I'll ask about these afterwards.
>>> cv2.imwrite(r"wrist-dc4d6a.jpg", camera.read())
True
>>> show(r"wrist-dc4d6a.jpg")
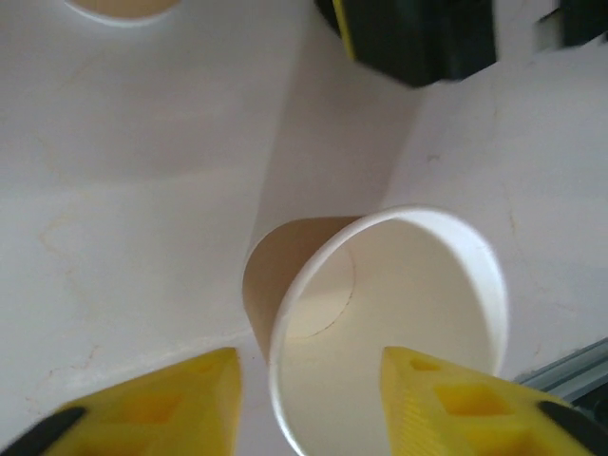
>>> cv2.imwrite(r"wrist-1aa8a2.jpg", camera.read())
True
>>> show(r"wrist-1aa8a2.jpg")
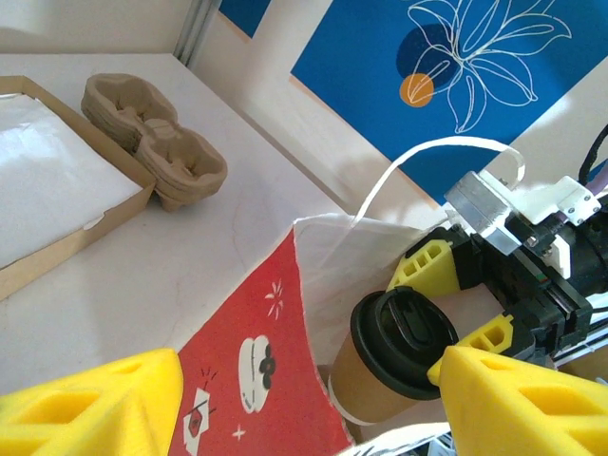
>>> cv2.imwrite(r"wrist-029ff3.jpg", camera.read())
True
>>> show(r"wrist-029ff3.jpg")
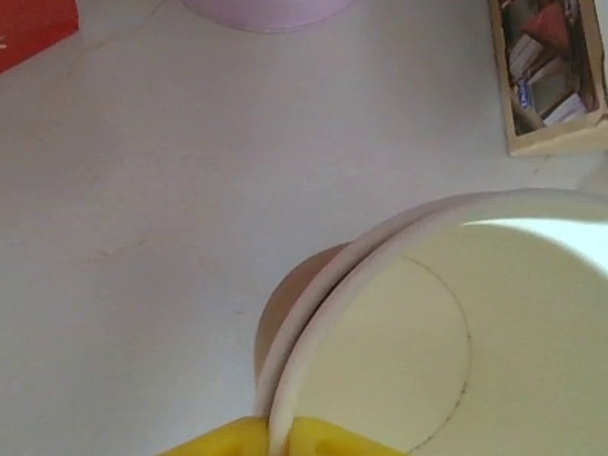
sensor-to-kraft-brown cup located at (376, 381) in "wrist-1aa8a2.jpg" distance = 0.260 meters
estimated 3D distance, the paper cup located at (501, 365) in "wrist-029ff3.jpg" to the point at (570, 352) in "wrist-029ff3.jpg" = 0.019 meters
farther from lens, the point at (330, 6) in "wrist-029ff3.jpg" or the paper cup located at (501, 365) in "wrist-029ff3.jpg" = the point at (330, 6) in "wrist-029ff3.jpg"
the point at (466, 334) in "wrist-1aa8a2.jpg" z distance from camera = 0.298 meters
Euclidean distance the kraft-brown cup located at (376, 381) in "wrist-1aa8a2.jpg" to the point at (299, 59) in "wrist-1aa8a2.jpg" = 0.677 meters
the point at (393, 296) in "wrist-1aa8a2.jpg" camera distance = 0.285 meters
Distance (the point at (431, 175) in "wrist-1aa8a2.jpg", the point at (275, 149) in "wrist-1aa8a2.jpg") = 0.324 meters
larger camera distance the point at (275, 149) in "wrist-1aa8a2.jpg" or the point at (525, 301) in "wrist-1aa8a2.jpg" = the point at (275, 149) in "wrist-1aa8a2.jpg"
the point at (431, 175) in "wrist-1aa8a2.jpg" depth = 0.736 meters
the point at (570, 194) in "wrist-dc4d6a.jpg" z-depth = 0.275 meters
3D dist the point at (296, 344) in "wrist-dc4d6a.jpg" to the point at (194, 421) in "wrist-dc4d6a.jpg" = 0.141 meters
